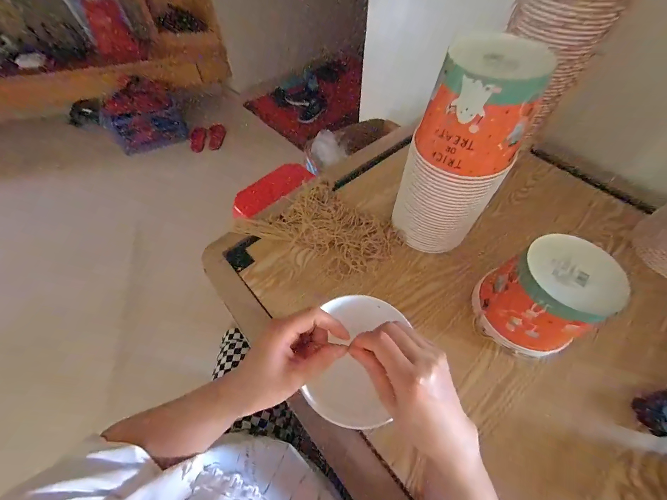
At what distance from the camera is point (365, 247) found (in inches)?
23.11

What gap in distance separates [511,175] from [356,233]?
0.442m

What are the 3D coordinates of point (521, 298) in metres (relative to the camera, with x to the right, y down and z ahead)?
(0.286, 0.074, 0.432)

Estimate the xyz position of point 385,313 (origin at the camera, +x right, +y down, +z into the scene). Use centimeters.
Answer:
(7.5, 9.2, 40.8)

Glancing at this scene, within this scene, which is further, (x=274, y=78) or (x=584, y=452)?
(x=274, y=78)

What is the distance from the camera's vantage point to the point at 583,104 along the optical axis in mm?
821

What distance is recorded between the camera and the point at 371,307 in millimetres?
412

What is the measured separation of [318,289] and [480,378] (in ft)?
1.056

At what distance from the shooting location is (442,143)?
0.415m

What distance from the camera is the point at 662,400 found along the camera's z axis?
0.428 metres

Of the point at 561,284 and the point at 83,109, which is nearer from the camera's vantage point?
the point at 561,284

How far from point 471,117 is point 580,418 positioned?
19.34 inches

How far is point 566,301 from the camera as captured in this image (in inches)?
14.58

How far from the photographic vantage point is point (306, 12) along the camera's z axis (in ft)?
2.893

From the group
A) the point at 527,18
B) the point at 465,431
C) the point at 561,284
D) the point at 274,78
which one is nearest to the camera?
the point at 465,431

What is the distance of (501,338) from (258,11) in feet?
3.439

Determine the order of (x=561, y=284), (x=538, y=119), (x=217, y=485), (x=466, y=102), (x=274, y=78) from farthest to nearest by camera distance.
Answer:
(x=274, y=78), (x=538, y=119), (x=561, y=284), (x=466, y=102), (x=217, y=485)

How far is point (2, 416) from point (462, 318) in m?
0.819

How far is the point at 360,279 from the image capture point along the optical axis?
56.3cm

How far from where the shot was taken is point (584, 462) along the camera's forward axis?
0.413 metres

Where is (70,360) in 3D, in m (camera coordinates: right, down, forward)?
(-0.527, 0.221, 0.567)

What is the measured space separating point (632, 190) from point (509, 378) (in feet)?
1.693

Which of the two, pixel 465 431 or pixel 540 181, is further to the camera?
pixel 540 181
